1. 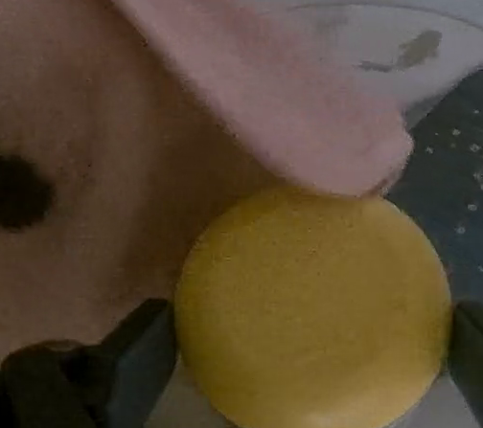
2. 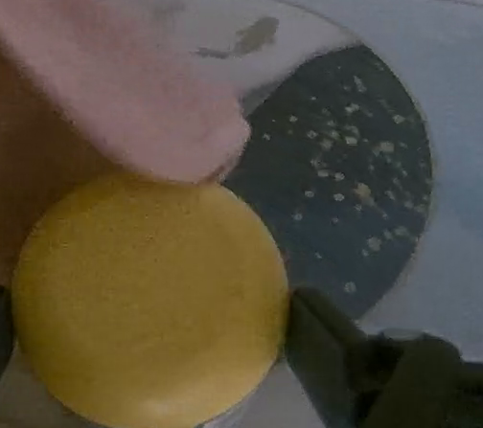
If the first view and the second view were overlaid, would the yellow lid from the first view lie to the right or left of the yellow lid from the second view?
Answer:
right
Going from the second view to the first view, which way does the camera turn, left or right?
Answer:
left
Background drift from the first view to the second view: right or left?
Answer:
left
